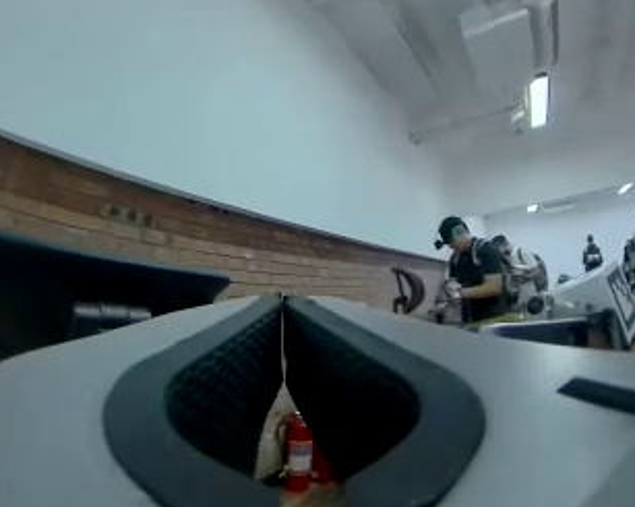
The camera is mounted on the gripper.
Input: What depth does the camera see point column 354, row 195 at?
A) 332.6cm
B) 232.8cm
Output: B) 232.8cm
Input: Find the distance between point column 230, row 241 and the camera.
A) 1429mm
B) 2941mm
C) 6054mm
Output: A) 1429mm
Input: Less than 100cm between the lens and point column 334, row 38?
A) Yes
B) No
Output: B) No
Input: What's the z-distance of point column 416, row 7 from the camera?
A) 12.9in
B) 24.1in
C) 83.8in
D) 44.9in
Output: C) 83.8in
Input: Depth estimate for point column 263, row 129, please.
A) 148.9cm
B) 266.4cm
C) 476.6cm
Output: A) 148.9cm
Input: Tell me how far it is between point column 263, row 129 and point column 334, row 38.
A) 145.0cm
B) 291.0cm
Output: A) 145.0cm
